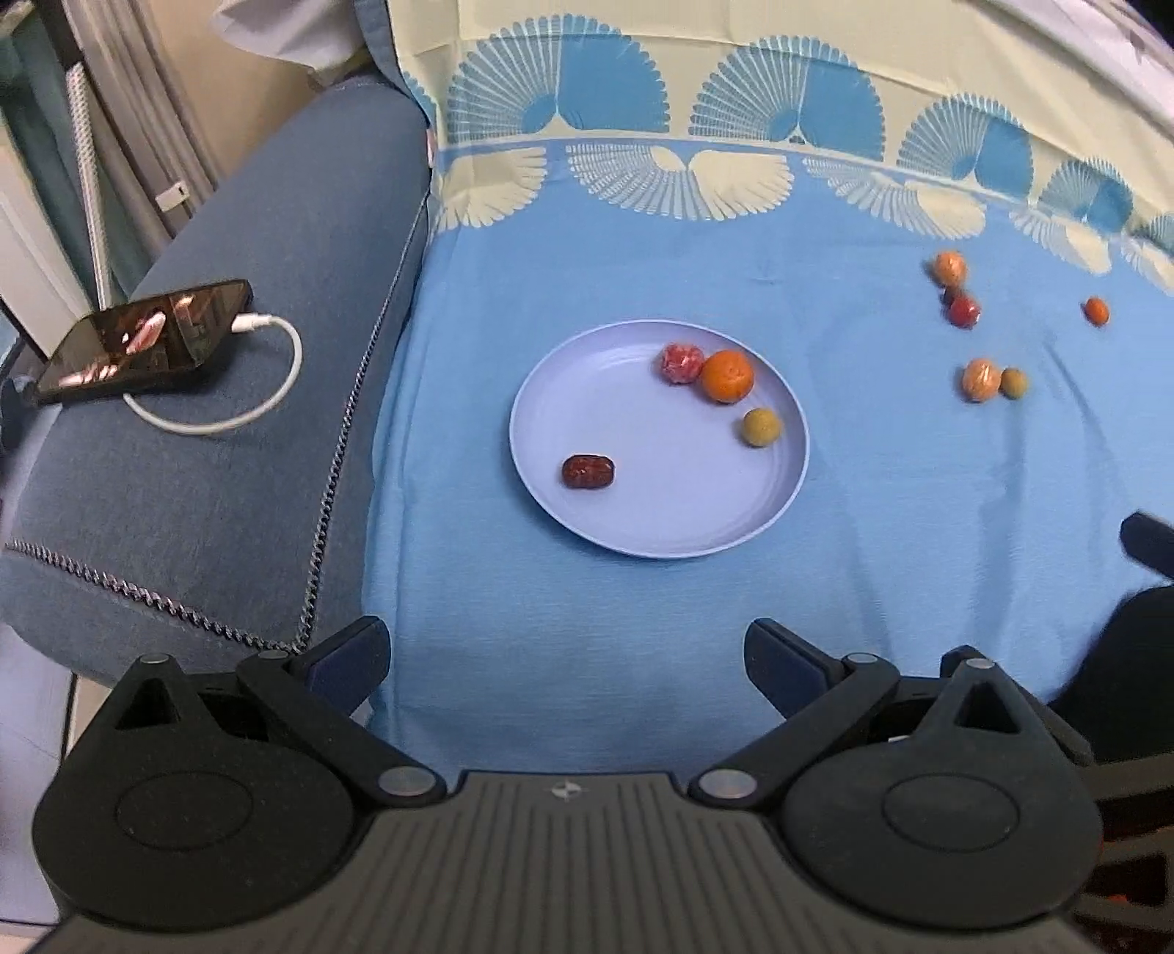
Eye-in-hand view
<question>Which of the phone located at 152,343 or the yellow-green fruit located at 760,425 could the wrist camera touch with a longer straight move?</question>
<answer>the yellow-green fruit</answer>
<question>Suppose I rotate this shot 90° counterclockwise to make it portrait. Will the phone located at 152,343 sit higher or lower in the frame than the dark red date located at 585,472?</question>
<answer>lower</answer>
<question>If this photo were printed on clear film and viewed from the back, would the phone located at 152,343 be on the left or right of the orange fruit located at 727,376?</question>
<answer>right</answer>
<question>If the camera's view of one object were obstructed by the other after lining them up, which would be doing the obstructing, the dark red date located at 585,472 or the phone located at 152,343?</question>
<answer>the phone</answer>
